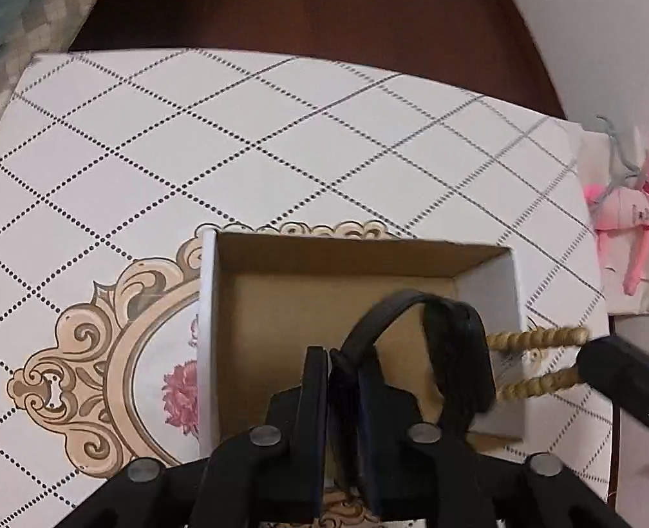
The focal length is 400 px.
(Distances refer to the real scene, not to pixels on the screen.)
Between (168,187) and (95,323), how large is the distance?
0.102m

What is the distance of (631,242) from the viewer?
2.142 ft

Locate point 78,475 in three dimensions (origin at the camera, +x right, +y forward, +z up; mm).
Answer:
(-157, 189, -135)

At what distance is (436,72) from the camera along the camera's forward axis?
3.064ft

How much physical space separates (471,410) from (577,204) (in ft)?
1.054

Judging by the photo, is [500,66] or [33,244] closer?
[33,244]

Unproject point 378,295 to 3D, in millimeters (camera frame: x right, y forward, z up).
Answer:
(36, 262, -21)

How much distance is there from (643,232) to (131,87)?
34.78 inches

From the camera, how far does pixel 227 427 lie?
0.220m

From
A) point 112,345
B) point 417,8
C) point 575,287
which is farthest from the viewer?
point 417,8

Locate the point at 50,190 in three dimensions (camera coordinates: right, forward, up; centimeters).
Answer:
(-19.5, 22.9, 5.1)

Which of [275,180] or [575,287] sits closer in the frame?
[275,180]

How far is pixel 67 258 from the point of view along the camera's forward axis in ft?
0.728

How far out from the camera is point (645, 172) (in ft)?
1.952

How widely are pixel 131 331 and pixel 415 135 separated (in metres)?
0.259

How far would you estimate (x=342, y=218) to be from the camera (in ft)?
0.897

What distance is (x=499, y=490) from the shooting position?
0.068 meters

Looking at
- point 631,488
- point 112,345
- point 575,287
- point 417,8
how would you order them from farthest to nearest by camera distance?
point 417,8, point 631,488, point 575,287, point 112,345

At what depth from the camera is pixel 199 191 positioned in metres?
0.255

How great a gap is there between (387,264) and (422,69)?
0.880 m

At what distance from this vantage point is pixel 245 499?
6.4 cm

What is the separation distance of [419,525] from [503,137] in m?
0.337

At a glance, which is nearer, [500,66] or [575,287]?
[575,287]
